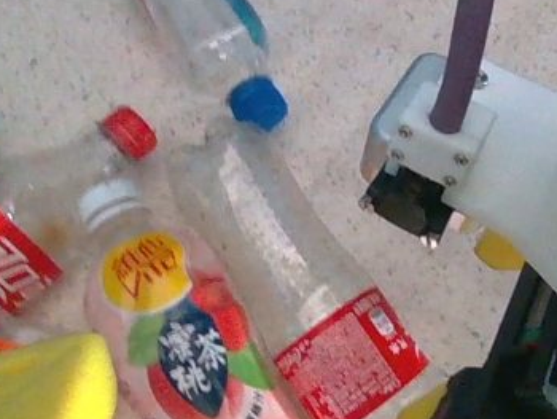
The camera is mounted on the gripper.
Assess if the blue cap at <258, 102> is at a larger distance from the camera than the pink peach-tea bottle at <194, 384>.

yes

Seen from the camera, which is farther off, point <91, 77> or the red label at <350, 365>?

point <91, 77>

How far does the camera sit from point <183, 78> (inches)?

16.0

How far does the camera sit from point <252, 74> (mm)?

393

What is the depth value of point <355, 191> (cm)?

37.5

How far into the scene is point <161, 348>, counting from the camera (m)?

0.276

